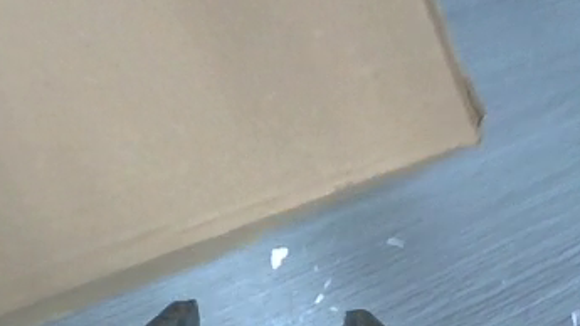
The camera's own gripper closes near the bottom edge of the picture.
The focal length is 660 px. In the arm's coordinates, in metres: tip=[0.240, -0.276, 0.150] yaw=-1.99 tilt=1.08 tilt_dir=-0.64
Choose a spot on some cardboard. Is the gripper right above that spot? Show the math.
Cardboard: pixel (46, 66)
Where the gripper would land: (175, 320)
Error right in the image ≈ -0.046 m
Error up in the image ≈ 0.083 m
Image right, in the arm's axes = (cos(yaw), sin(yaw)) = (cos(-1.99), sin(-1.99)) = (-0.407, -0.913)
Image up, in the arm's axes = (-sin(yaw), cos(yaw)) = (0.913, -0.407)
Move = error right × image right + error up × image up = -0.046 × (-0.407, -0.913) + 0.083 × (0.913, -0.407) = (0.095, 0.008) m
Goal = tip + move = (0.240, -0.276) + (0.095, 0.008) = (0.335, -0.268) m
Length of the move = √(0.095² + 0.008²) = 0.095 m
Lined up (within 0.02 m)? 0.095 ≥ 0.02, so no
